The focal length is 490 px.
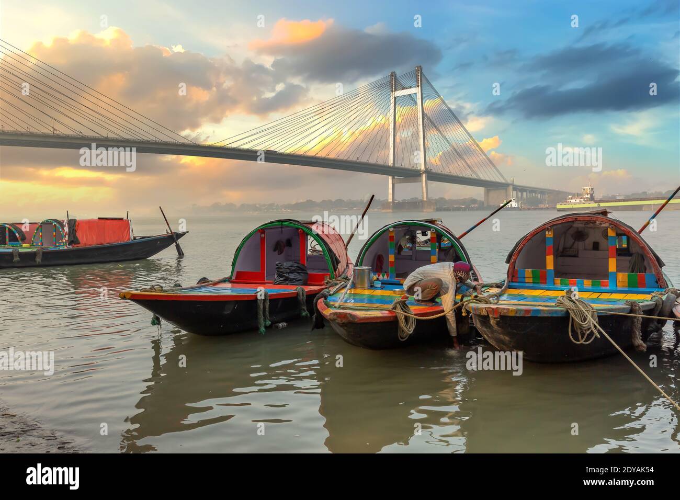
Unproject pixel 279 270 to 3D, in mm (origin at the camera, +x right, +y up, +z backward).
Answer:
(-1259, -427, -10055)

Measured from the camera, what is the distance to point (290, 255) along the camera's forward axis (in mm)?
11195

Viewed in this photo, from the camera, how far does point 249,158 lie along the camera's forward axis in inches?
1928

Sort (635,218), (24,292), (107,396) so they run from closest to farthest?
1. (107,396)
2. (24,292)
3. (635,218)

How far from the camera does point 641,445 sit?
14.8 feet

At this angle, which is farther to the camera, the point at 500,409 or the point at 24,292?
the point at 24,292

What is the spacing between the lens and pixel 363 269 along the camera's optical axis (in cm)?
892

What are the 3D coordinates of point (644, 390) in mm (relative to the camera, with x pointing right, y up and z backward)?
(3658, -1693, -5844)

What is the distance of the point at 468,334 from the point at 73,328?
762 centimetres

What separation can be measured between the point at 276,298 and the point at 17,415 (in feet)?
14.3

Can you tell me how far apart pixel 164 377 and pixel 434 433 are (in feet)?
12.4

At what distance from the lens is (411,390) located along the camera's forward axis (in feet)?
19.5

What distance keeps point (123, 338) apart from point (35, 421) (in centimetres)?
355

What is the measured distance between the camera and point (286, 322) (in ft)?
31.0

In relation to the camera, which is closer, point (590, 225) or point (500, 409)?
point (500, 409)

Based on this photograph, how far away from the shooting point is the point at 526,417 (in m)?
5.13

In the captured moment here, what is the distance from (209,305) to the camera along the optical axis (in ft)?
25.9

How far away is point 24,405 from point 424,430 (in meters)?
4.64

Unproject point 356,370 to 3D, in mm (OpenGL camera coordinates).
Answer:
(229, -1675, -6762)

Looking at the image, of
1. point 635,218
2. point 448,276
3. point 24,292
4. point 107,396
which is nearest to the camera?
point 107,396

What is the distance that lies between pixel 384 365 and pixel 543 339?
214cm

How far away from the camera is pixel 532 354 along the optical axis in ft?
21.2

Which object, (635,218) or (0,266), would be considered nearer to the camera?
(0,266)
